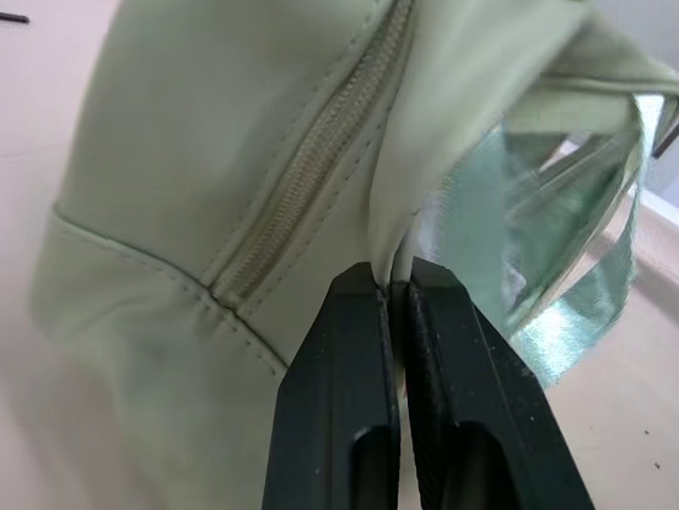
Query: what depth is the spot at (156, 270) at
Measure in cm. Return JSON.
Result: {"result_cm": 11.7}
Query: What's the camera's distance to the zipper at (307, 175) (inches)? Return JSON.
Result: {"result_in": 3.9}
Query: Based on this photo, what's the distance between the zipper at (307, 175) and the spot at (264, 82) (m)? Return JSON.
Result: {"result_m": 0.020}
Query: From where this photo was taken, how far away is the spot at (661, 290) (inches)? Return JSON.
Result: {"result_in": 15.2}
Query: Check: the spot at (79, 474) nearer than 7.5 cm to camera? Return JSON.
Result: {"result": false}
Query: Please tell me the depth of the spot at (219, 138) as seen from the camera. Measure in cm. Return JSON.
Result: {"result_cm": 10.3}
